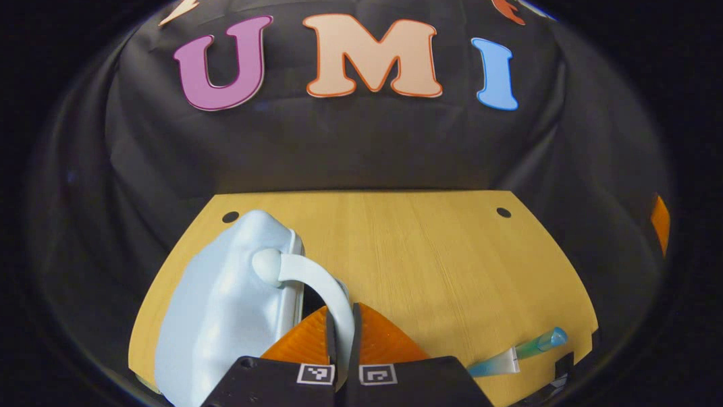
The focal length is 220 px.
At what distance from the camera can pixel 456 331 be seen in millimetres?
292

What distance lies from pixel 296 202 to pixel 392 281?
15.09 inches

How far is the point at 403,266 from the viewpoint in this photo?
1.404 ft

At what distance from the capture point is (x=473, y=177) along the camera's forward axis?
2.183ft

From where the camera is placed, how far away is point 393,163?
0.615m

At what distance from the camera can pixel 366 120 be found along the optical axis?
1.710 feet

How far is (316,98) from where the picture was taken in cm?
46.7

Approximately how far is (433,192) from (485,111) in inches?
13.66

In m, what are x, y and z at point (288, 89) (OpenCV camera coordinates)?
(-0.171, -0.321, 0.439)

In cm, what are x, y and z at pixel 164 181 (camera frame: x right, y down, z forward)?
(-71.1, -10.9, 53.9)

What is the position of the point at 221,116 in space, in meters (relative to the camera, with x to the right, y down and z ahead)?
(-0.370, -0.276, 0.448)

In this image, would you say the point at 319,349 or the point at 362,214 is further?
the point at 362,214

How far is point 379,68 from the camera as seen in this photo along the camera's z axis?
434 millimetres

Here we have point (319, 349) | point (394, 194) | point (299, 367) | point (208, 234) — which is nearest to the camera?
point (299, 367)

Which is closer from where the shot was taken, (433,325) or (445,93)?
(433,325)

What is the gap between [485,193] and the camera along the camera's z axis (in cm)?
69.0

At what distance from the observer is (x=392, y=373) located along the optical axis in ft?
0.183

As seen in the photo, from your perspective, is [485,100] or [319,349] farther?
[485,100]

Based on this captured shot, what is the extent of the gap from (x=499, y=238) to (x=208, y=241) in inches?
30.78

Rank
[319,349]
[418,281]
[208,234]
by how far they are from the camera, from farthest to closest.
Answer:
[208,234] → [418,281] → [319,349]

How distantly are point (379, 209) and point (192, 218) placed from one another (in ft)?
2.343

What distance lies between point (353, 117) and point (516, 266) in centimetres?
58.8

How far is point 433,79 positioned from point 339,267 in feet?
1.875
